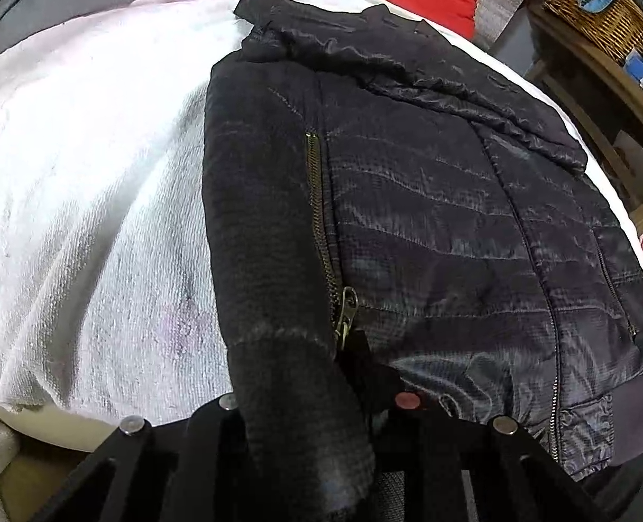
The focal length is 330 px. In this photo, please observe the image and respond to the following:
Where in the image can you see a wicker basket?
[594,10]

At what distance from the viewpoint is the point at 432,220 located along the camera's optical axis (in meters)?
0.189

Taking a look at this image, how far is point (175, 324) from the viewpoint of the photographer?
0.464ft

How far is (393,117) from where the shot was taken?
238 millimetres

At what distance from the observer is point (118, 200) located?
156mm

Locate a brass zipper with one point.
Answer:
(317, 213)

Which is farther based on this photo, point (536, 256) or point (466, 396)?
point (536, 256)

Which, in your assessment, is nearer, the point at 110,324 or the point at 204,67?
the point at 110,324

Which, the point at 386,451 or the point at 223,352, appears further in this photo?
the point at 223,352

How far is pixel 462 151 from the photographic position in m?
0.242

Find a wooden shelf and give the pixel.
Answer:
(631, 117)

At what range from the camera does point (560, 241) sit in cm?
22.4

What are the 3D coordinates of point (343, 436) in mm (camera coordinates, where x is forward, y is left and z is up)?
(71, -6, -43)

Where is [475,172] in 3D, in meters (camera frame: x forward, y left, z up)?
(0.230, -0.122, 0.070)

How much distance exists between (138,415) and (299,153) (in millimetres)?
162

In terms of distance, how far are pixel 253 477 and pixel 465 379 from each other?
11.9cm

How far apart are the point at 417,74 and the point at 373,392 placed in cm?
29.1

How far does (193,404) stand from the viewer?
131 mm

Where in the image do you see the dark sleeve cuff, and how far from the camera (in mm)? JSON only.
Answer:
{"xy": [303, 422], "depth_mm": 73}

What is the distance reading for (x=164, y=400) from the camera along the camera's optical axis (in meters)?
0.129

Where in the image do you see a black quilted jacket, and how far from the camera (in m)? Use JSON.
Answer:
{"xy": [419, 189], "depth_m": 0.198}
